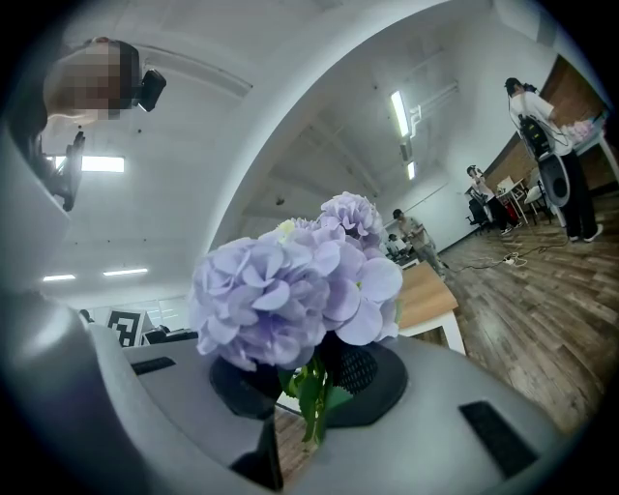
Between the spot at (x=320, y=129) and the spot at (x=396, y=191), the one that lies farther from the camera is the spot at (x=396, y=191).
Between the spot at (x=306, y=116) and the spot at (x=374, y=160), the one that lies farther from the camera is the spot at (x=374, y=160).
Between the spot at (x=348, y=189) and the spot at (x=424, y=129), the one that lies farther from the camera is the spot at (x=348, y=189).
Taking depth into account, the spot at (x=353, y=181) and the spot at (x=374, y=160) are 1.0 m apart.
The depth of the spot at (x=353, y=181) is 4.6 m.
In the real scene, the spot at (x=320, y=129) and the spot at (x=348, y=189) are separated by 2.9 m, point to point.
